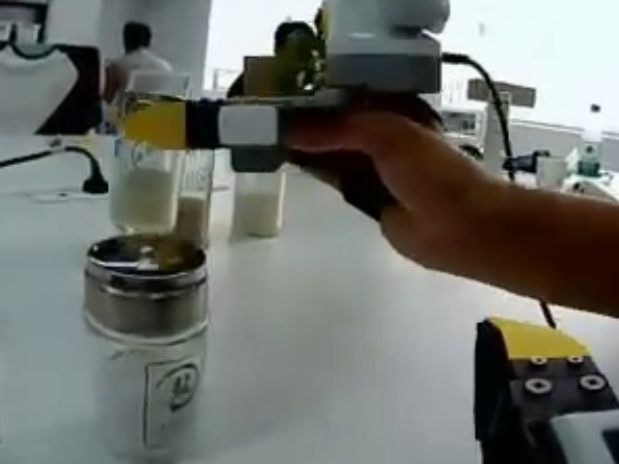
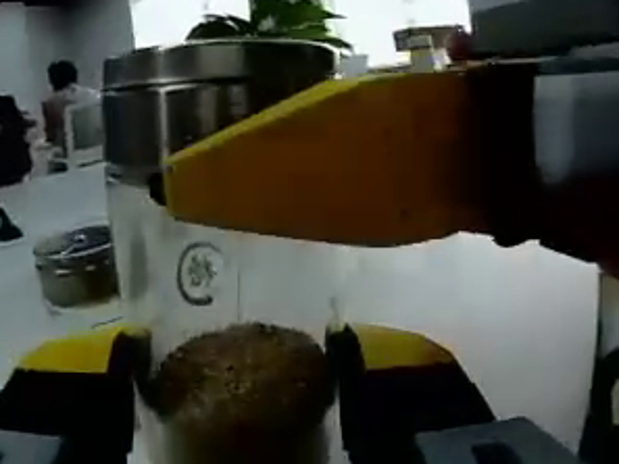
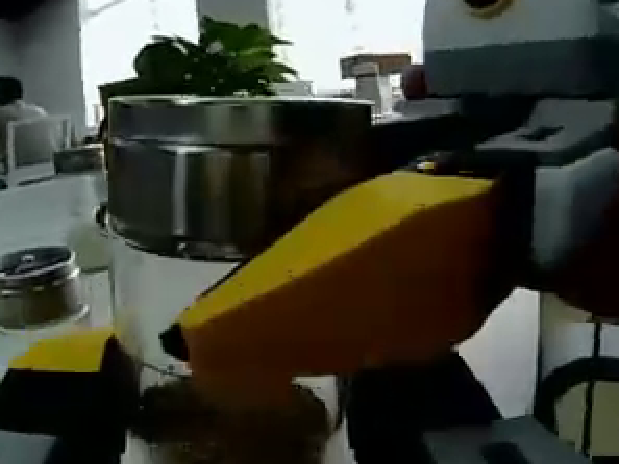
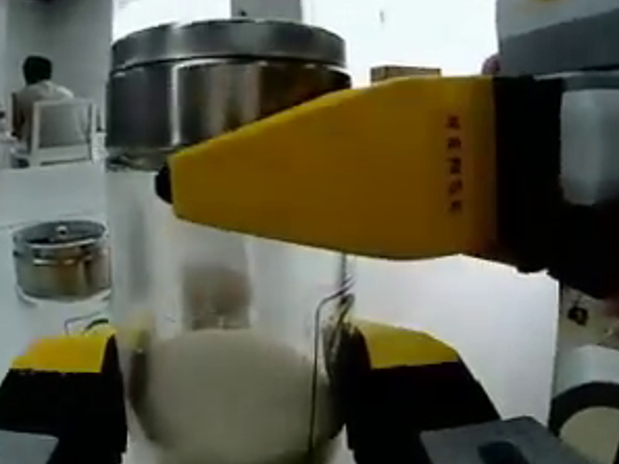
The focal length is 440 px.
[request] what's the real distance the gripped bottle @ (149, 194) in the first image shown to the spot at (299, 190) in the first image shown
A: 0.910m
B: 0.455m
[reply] B
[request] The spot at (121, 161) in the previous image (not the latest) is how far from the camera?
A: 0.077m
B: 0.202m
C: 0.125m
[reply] A
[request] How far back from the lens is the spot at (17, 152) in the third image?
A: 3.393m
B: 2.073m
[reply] B
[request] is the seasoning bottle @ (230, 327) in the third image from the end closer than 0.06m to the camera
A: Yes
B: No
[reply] B
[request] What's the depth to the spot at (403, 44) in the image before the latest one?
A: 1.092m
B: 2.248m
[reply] B
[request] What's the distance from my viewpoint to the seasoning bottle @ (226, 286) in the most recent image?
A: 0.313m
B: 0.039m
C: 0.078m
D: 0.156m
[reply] C
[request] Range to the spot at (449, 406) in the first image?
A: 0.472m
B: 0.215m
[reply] B
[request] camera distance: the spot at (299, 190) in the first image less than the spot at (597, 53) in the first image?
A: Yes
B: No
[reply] A
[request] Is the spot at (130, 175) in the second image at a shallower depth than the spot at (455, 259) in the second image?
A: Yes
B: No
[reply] A
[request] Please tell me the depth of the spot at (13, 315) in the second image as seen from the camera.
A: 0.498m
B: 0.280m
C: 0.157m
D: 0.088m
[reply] B
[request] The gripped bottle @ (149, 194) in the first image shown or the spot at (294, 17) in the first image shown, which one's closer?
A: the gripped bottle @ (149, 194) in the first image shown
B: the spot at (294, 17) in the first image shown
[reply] A
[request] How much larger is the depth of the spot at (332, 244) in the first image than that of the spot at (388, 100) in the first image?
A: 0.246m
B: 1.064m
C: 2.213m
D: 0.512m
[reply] A
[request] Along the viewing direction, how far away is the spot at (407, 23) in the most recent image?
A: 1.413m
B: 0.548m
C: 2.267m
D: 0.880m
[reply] C
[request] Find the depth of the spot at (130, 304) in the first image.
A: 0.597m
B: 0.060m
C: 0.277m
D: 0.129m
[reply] D
